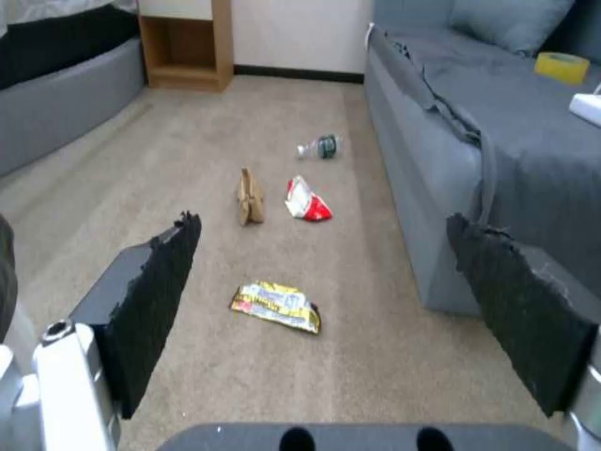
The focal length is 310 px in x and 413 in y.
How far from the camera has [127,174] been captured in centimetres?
102.8

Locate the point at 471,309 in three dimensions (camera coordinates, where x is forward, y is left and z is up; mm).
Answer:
(662, -370, -136)

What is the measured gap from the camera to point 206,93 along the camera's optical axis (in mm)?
1655

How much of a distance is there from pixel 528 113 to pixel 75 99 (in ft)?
4.772

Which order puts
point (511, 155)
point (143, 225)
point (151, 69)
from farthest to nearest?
point (151, 69) → point (143, 225) → point (511, 155)

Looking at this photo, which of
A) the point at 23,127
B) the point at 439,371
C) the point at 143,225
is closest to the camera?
the point at 439,371

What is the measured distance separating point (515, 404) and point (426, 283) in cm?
22.2

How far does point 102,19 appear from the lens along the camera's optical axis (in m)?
1.328

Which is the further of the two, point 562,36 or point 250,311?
point 562,36

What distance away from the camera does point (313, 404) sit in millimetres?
530

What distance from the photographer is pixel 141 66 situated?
5.331 ft

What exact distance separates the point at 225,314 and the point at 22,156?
90.9 cm

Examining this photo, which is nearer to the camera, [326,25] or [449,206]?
[449,206]

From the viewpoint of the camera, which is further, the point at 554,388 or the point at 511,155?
the point at 511,155

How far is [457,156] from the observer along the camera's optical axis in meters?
0.536

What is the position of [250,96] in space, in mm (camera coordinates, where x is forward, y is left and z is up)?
(1643, 278, 526)

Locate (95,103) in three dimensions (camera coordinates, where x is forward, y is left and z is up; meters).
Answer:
(1.255, 0.858, 0.385)

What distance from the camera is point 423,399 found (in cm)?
54.4

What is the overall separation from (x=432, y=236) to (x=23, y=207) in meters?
1.105

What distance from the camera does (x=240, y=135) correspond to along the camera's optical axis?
4.242 feet

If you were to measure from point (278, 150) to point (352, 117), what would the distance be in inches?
19.24

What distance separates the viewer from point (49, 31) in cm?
107.8

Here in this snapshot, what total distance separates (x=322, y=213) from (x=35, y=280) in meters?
0.708
